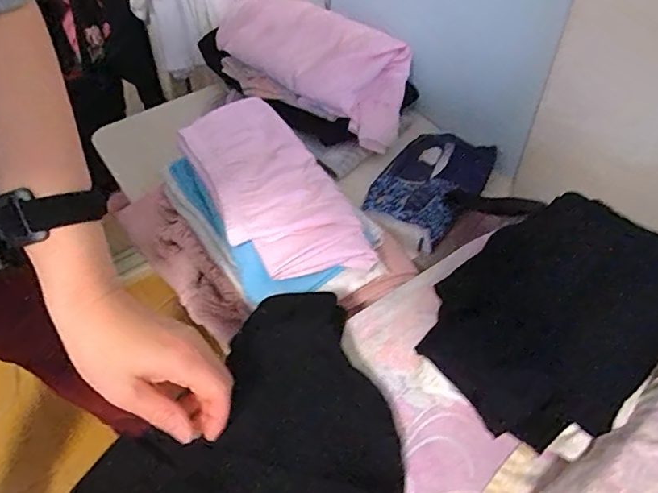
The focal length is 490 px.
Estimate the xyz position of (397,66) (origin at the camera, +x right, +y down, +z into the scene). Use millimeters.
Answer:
(98, -256, 693)

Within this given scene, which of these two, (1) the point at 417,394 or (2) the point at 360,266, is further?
(2) the point at 360,266

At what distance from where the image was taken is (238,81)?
2.571ft

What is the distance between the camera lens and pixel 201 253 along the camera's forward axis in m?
0.580

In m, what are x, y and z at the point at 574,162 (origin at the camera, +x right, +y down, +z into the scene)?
(0.301, -0.103, 0.581)

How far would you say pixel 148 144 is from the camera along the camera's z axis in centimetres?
92.1

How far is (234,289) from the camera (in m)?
0.539

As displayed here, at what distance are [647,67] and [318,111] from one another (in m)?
0.409

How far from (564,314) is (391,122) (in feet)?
1.358

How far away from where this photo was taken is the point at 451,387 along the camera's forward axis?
38.8 centimetres

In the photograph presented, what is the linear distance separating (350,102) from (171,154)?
1.333 ft

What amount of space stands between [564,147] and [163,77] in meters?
0.707

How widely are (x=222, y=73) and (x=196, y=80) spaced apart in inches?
9.37

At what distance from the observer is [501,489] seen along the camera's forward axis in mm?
352

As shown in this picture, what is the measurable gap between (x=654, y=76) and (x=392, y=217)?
311 millimetres

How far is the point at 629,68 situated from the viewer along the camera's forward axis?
450 mm

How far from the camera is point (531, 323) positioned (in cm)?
39.9

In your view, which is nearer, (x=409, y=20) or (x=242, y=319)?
(x=242, y=319)

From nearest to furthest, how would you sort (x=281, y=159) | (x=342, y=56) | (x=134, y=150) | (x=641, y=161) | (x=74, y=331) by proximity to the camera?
(x=74, y=331)
(x=641, y=161)
(x=281, y=159)
(x=342, y=56)
(x=134, y=150)

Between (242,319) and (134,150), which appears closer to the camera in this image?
(242,319)

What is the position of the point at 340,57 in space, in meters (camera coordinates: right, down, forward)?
(0.018, -0.270, 0.702)

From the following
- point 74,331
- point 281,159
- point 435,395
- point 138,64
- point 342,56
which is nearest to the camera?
point 74,331

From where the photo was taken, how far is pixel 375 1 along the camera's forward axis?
74.0 cm
